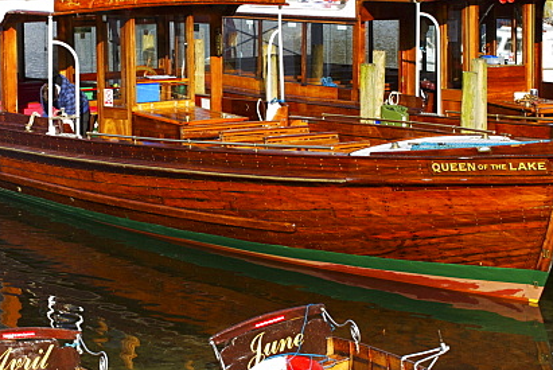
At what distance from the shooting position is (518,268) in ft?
54.5

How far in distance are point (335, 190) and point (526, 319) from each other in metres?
2.86

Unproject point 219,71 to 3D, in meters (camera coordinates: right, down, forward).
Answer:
(-0.86, -1.72, 19.89)

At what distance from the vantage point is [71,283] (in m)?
18.3

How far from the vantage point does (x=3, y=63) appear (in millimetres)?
21023

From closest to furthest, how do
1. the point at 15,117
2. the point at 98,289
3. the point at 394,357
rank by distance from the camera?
the point at 394,357 < the point at 98,289 < the point at 15,117

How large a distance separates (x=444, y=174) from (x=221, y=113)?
188 inches

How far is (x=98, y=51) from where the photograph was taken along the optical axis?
19.9 metres

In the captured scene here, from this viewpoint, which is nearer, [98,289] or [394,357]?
[394,357]

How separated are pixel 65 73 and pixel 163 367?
7.08 metres

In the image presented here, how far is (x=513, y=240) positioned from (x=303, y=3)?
865 cm

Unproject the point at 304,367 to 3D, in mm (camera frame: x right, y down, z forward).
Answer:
(254, 1667, 12031)

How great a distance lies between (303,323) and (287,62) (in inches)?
470

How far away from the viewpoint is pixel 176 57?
20236mm

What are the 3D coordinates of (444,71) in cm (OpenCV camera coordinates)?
(276, -186, 2169)

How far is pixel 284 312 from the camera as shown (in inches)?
494

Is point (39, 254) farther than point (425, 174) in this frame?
Yes

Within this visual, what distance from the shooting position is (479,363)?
14750 mm

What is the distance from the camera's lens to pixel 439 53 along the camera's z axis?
70.6 feet

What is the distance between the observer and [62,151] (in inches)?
784

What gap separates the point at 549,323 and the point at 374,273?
7.71 feet

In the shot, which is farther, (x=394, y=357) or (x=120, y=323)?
(x=120, y=323)

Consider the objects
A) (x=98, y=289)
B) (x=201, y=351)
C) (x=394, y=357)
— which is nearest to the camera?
(x=394, y=357)
